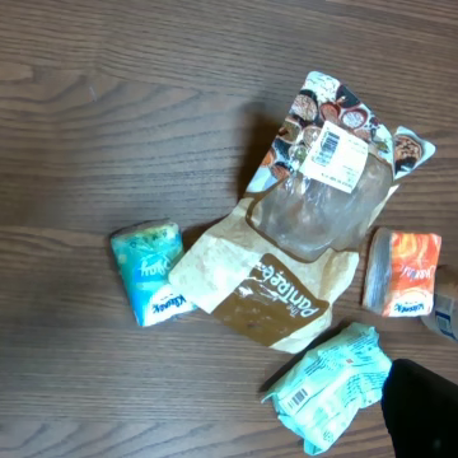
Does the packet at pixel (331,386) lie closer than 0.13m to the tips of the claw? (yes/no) No
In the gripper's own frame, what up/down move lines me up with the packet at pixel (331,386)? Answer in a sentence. It's 0.209m down in the gripper's frame.
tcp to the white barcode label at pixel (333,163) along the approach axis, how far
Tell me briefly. 0.217m or so.
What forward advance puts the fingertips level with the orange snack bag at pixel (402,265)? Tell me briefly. About 0.232m along the axis.
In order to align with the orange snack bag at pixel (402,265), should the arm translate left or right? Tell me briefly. From what I can see, right.
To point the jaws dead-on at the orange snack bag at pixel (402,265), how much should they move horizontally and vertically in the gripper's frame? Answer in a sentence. Move the gripper 0.186m right and 0.109m down.
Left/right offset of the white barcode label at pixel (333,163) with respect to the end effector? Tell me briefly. 0.107m right, more or less.
